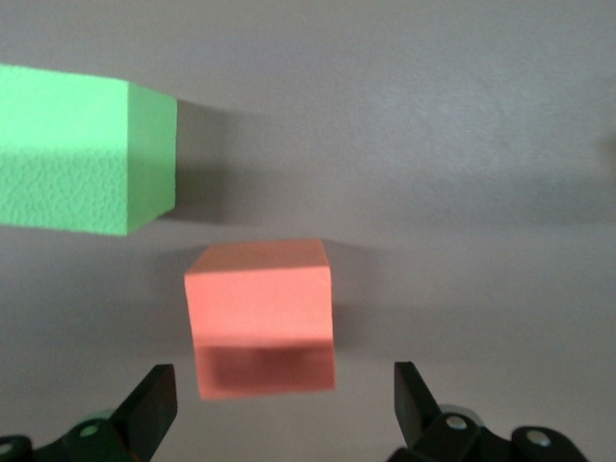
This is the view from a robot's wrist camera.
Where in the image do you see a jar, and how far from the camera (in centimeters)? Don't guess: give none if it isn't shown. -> none
Compute the depth of the orange block in camera coordinates. Don't guess: give none if it isn't shown. -> It's about 15.6 cm away.
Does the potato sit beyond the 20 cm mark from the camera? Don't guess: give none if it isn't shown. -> none
Tell me the distance from the viewpoint to the surface at (593, 251). -> Roughly 22.1 cm from the viewpoint.
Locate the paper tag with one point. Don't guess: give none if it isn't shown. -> none
